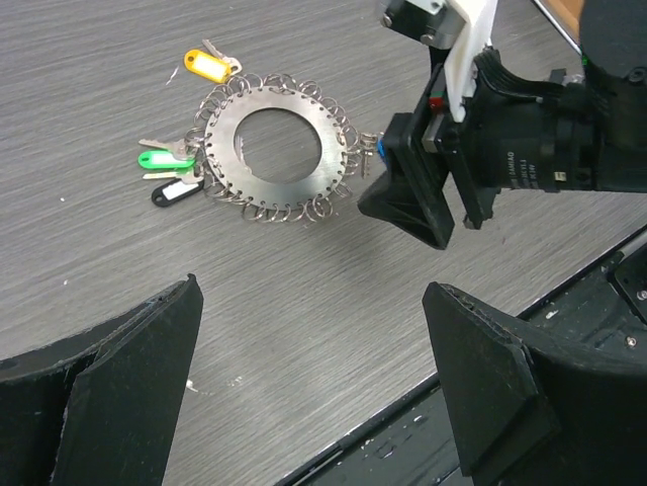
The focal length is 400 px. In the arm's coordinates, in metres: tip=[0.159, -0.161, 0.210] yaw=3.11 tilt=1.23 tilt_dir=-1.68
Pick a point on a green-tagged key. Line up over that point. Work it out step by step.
Green-tagged key: at (154, 159)
Going straight down, the gripper lands at: (268, 346)
Gap right in the picture ≈ -0.110 m
Gap up in the picture ≈ 0.161 m
Picture right, in the arm's axes = (cos(yaw), sin(yaw)) = (cos(3.11), sin(3.11)) = (-1.000, 0.032)
Picture up, in the arm's axes = (-sin(yaw), cos(yaw)) = (-0.032, -1.000)
Move = gap right × picture right + gap up × picture up = -0.110 × (-1.000, 0.032) + 0.161 × (-0.032, -1.000) = (0.105, -0.165) m
New position = tip + move = (0.159, -0.161) + (0.105, -0.165) = (0.264, -0.326) m
Distance to move = √(0.105² + (-0.165)²) = 0.196 m
Already lined up (within 0.02 m)? 0.196 ≥ 0.02, so no
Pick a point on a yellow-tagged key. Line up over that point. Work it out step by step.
Yellow-tagged key: at (212, 68)
Going straight down, the gripper lands at: (268, 346)
Gap right in the picture ≈ -0.069 m
Gap up in the picture ≈ 0.270 m
Picture right, in the arm's axes = (cos(yaw), sin(yaw)) = (cos(3.11), sin(3.11)) = (-1.000, 0.032)
Picture up, in the arm's axes = (-sin(yaw), cos(yaw)) = (-0.032, -1.000)
Move = gap right × picture right + gap up × picture up = -0.069 × (-1.000, 0.032) + 0.270 × (-0.032, -1.000) = (0.060, -0.272) m
New position = tip + move = (0.159, -0.161) + (0.060, -0.272) = (0.219, -0.433) m
Distance to move = √(0.060² + (-0.272)²) = 0.279 m
Already lined up (within 0.02 m)? 0.279 ≥ 0.02, so no
